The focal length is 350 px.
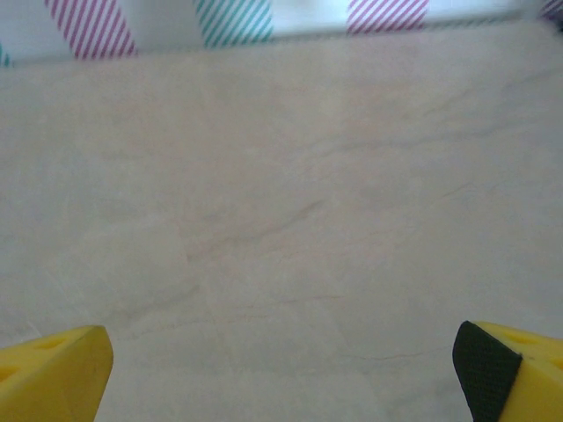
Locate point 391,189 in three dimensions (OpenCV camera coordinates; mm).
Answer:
(78, -15, 235)

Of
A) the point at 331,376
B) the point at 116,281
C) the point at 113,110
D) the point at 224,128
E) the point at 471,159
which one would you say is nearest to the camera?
the point at 331,376

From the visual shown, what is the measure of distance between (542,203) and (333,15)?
30.3cm

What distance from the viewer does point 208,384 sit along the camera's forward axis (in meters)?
0.169

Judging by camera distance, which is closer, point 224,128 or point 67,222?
point 67,222

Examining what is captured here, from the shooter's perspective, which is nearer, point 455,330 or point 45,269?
point 455,330

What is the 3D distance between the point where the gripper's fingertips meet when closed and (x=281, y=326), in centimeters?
9.4

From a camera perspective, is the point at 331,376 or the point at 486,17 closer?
the point at 331,376

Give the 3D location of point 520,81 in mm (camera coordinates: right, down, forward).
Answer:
(210, -113, 295)

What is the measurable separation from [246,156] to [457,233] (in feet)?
0.521

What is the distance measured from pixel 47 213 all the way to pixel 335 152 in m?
0.223

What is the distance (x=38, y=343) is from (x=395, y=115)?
0.915ft

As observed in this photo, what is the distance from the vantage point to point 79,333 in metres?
0.084

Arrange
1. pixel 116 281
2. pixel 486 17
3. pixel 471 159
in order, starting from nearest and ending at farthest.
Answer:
1. pixel 116 281
2. pixel 471 159
3. pixel 486 17

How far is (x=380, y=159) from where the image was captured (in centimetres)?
25.4

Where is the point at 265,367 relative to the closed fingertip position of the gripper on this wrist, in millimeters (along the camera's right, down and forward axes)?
(-8, 42, 78)

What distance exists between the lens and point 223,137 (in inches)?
11.50

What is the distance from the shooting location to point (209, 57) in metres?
0.389

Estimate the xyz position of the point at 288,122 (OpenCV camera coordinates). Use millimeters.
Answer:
(9, -77, 295)

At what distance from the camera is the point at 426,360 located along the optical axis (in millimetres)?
165

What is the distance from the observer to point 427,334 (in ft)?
0.565

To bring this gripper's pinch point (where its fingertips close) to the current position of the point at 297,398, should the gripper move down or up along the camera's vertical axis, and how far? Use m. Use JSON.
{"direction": "down", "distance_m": 0.052}

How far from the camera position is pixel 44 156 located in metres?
0.305

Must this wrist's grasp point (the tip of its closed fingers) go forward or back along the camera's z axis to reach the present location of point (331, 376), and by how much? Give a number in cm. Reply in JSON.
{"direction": "forward", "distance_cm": 7.2}

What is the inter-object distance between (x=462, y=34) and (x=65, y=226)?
41.3cm

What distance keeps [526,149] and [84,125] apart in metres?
0.376

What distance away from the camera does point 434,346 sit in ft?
0.551
